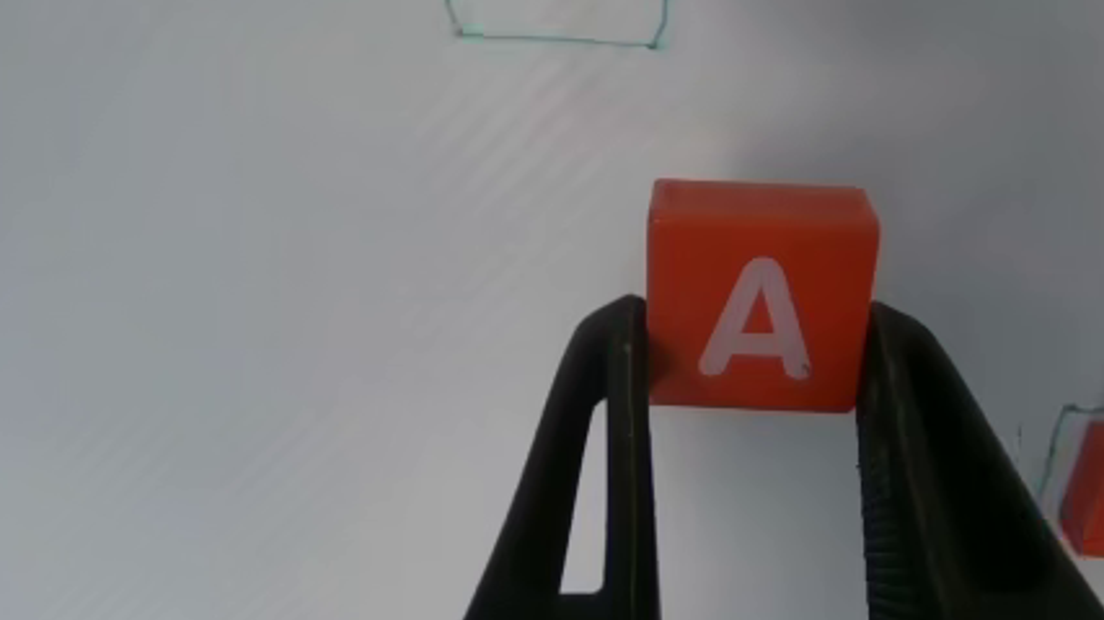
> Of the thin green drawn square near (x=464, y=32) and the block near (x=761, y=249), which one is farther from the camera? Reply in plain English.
The thin green drawn square, by depth.
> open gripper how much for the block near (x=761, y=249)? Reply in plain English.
My estimate is 1 inch.
